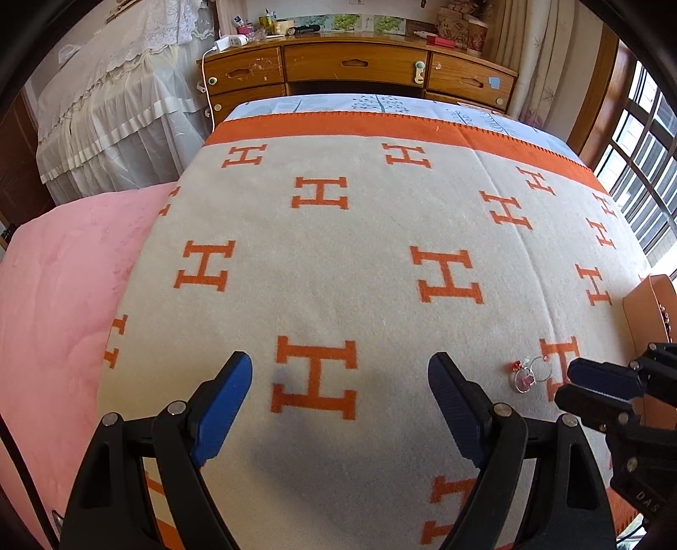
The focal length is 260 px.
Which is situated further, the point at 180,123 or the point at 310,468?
the point at 180,123

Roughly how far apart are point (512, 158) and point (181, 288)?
0.39m

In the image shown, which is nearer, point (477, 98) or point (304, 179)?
point (304, 179)

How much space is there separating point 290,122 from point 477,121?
29.4 cm

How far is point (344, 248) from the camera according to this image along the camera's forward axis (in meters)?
0.18

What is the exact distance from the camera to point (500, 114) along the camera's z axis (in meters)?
0.58

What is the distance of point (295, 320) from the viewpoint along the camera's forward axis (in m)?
0.15

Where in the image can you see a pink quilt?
(64, 296)

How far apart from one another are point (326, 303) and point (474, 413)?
105mm

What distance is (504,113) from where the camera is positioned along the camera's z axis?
26.45 inches

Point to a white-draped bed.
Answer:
(119, 97)

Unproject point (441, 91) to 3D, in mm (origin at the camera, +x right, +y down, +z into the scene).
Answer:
(370, -688, 671)

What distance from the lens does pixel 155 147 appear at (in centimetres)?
81.1

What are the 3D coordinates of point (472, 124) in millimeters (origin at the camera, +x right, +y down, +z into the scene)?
(207, -248, 300)

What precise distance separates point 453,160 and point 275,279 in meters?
0.22

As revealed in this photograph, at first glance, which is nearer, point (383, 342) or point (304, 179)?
point (383, 342)

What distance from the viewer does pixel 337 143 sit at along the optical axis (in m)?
0.25

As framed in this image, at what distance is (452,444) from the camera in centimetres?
11.1

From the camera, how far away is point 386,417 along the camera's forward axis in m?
0.12
